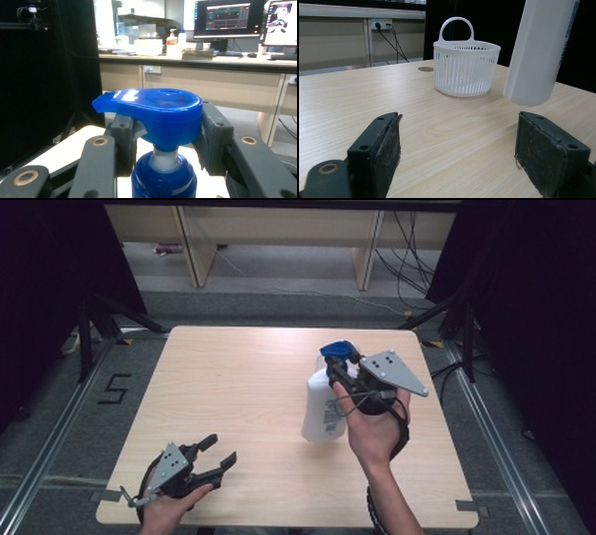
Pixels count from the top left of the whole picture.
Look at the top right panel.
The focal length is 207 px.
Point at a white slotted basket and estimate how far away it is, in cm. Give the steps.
Position in the image: (465, 68)
Edge pixels: (433, 51), (495, 66)
Apparent span = sqrt((495 - 433)^2 + (66 - 51)^2) = 64 px
True span: about 12.2 cm
Depth = focal length * true span / apparent span = 207 * 12.2 / 64 = 39.5 cm
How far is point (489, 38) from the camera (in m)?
0.984
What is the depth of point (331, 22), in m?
1.286
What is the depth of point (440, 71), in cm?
39.3
